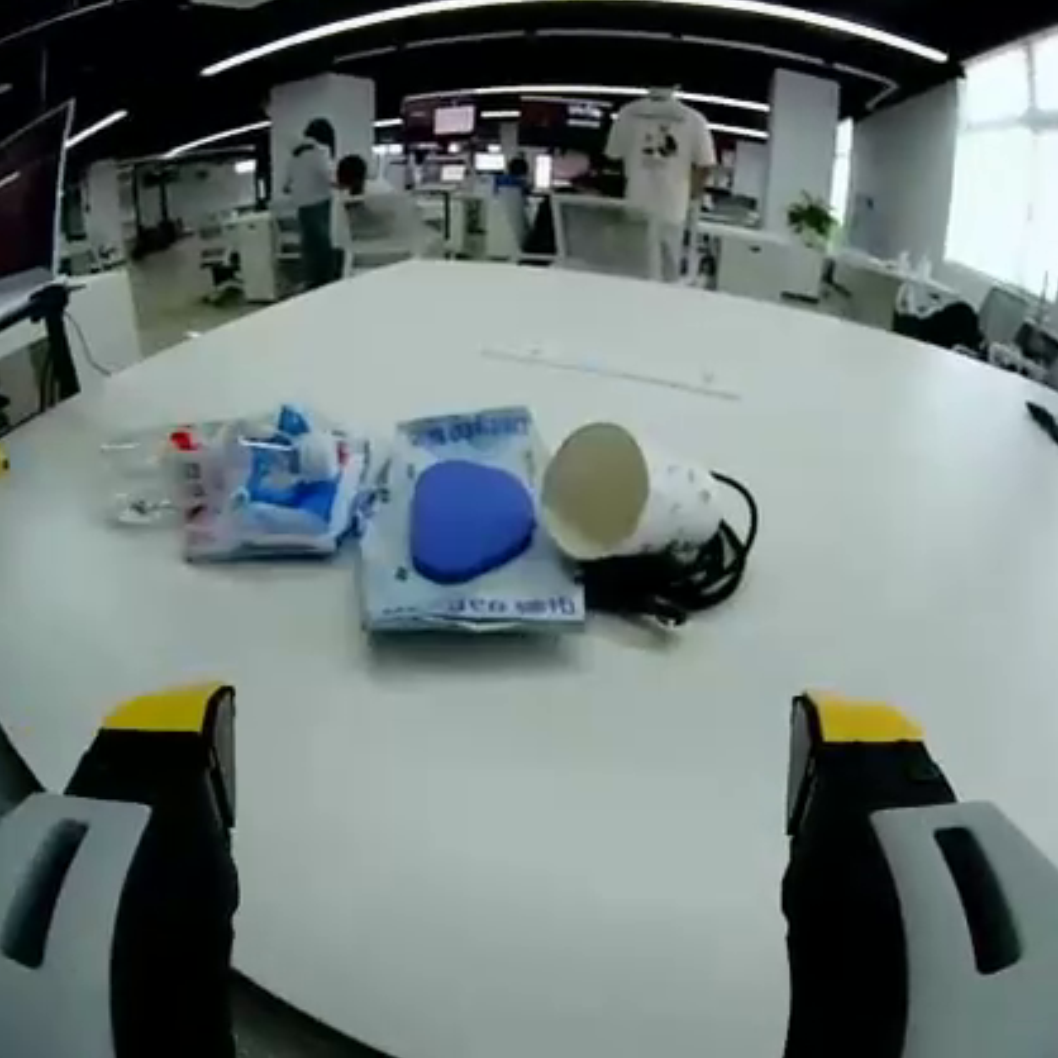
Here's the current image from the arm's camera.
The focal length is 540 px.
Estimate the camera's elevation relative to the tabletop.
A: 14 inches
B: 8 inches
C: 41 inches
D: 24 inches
B
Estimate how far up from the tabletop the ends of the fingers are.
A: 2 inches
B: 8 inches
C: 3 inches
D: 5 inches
C
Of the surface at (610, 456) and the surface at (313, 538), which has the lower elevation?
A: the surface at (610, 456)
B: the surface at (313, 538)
B
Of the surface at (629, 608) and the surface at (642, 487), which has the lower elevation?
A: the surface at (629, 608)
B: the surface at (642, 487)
A
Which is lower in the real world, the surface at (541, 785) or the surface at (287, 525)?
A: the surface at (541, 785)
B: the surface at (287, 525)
A
